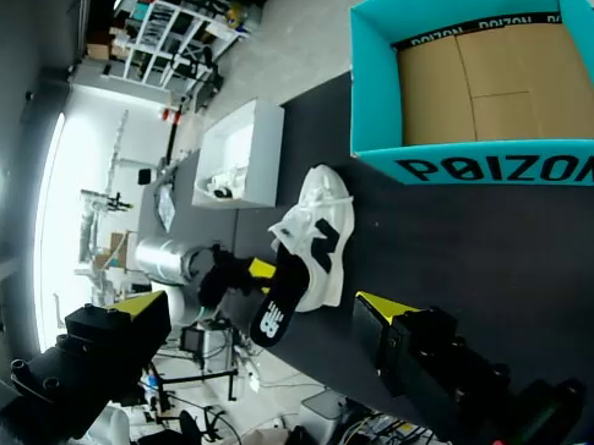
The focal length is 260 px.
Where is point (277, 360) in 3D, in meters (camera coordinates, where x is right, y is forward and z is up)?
(-0.116, 1.727, -1.022)

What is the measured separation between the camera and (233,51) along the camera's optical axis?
3.163m

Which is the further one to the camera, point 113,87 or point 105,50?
point 113,87

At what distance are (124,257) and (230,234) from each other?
395.6 centimetres

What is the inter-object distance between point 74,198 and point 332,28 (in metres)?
4.729

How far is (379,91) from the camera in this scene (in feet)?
1.192

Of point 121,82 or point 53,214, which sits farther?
point 121,82

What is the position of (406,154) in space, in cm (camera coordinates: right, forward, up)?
(12.7, 27.4, 7.5)

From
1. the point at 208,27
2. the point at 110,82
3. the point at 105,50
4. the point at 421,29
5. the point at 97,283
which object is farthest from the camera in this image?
the point at 110,82

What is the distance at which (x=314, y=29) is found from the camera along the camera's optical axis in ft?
6.029

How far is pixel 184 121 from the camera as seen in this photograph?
443.9cm

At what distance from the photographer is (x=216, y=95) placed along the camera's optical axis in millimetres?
3332

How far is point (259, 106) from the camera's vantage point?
64.2cm

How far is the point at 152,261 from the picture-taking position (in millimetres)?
526

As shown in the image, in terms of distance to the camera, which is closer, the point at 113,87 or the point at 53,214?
the point at 53,214

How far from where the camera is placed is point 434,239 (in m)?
0.372

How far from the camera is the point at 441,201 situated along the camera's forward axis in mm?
367

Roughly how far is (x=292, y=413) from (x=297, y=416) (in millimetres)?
50

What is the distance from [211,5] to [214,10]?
9.8 cm

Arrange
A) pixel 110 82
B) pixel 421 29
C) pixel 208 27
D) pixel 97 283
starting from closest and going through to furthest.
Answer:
pixel 421 29 < pixel 97 283 < pixel 208 27 < pixel 110 82

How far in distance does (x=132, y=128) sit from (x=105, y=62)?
5.374ft

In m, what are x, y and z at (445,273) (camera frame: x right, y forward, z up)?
(0.231, 0.350, -0.081)

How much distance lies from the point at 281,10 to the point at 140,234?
305.6 centimetres
